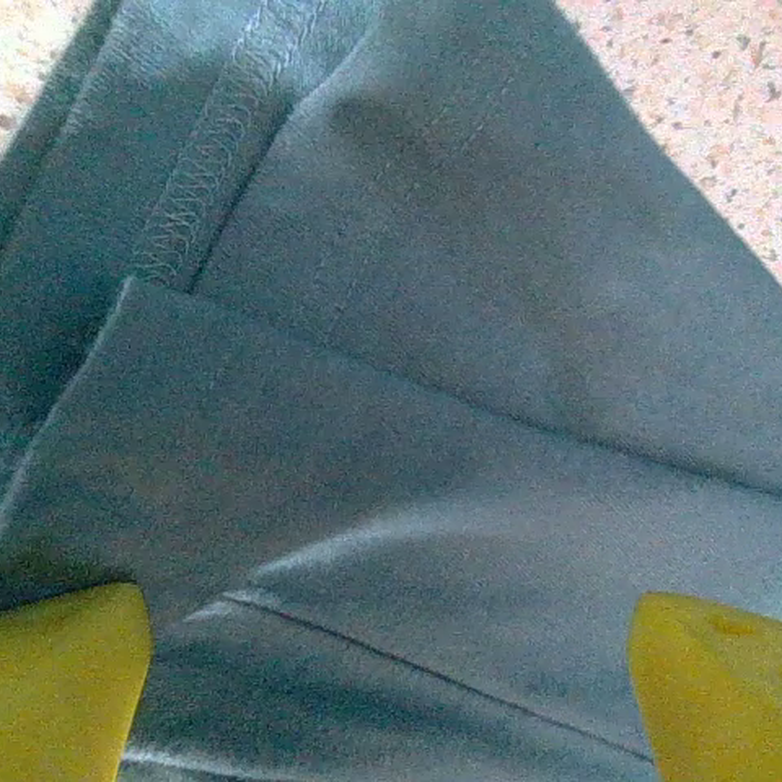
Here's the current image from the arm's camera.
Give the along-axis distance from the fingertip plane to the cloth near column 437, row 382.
approx. 0.040 m
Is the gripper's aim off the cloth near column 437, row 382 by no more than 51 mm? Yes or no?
yes
